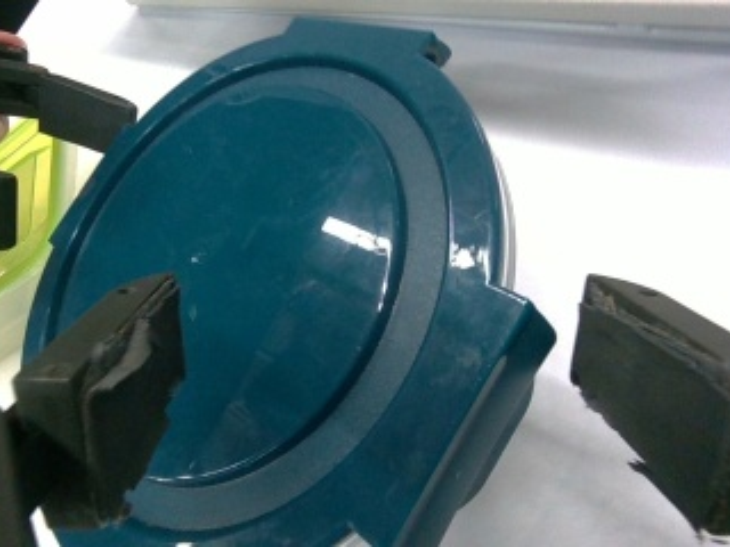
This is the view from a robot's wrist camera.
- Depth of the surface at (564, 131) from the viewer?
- 17.6 centimetres.
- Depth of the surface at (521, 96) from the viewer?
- 18.8 centimetres.
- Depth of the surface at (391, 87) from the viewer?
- 12.0 centimetres.
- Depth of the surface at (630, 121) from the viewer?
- 16.7 centimetres.
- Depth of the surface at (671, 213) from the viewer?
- 15.2 centimetres.
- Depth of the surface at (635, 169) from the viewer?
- 16.1 centimetres.
